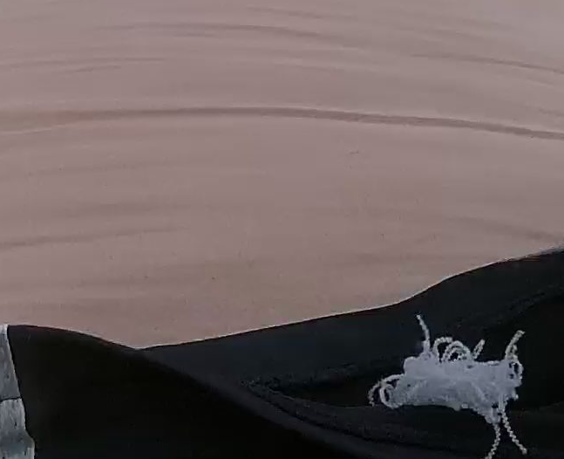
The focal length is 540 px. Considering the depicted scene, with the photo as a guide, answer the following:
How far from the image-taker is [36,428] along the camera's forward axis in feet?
0.345

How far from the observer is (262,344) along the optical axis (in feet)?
0.402

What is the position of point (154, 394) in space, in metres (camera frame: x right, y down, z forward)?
(-0.028, 0.033, 0.105)

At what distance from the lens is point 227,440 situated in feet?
0.338

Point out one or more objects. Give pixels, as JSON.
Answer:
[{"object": "pink bed", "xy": [298, 99]}]

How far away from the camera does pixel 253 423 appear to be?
102 mm

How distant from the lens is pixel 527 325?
129mm

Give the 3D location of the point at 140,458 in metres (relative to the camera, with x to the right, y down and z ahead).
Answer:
(-0.032, 0.046, 0.102)

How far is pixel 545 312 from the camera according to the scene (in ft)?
0.430

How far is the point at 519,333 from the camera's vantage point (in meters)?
0.127

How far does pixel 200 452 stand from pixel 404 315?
0.058 meters

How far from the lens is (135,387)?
0.106 metres
